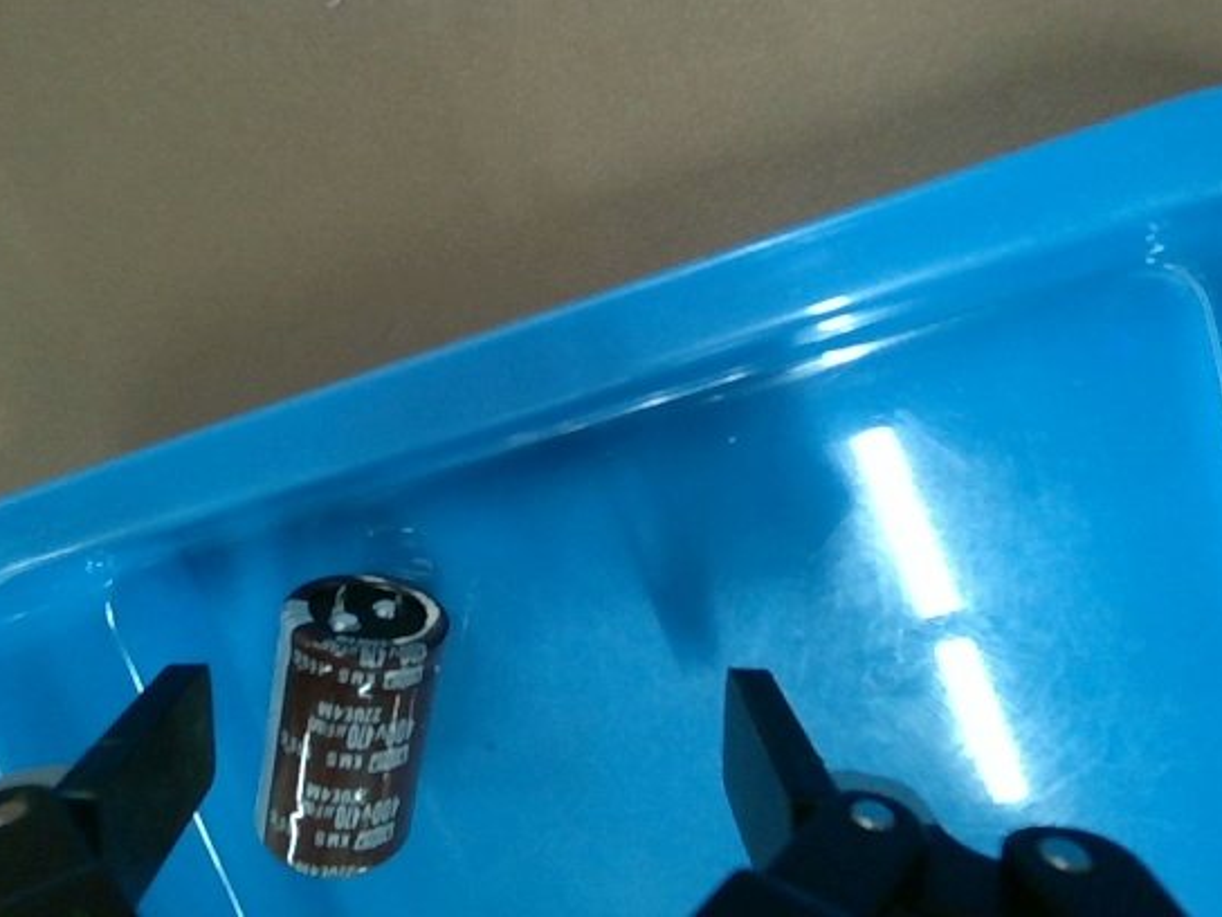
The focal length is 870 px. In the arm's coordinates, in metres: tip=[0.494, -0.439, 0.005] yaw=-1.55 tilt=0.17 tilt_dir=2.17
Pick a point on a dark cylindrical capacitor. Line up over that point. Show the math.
Dark cylindrical capacitor: pixel (360, 648)
Where the gripper would land: (478, 690)
Offset right in the picture ≈ -0.015 m
Offset up in the picture ≈ 0.021 m
Picture right, in the arm's axes = (cos(yaw), sin(yaw)) = (cos(-1.55), sin(-1.55)) = (0.021, -1.000)
Picture up, in the arm's axes = (-sin(yaw), cos(yaw)) = (1.000, 0.021)
Move = offset right × picture right + offset up × picture up = -0.015 × (0.021, -1.000) + 0.021 × (1.000, 0.021) = (0.021, 0.015) m
Goal = tip + move = (0.494, -0.439) + (0.021, 0.015) = (0.515, -0.424) m
Distance to move = √(0.021² + 0.015²) = 0.026 m
Lined up already (within 0.02 m)? 0.026 ≥ 0.02, so no
